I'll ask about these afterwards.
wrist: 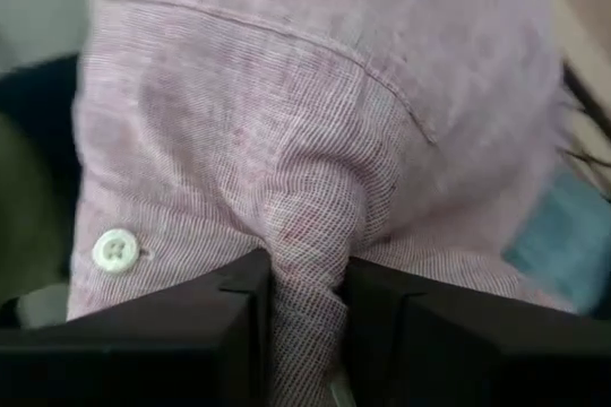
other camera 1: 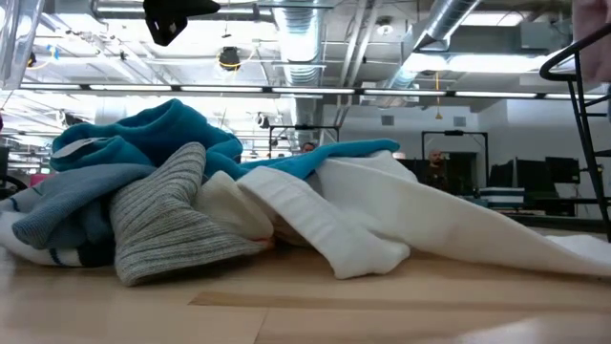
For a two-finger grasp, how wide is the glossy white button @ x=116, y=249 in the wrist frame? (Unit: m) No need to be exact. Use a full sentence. The width of the glossy white button @ x=116, y=249 in the wrist frame is 0.01 meters.
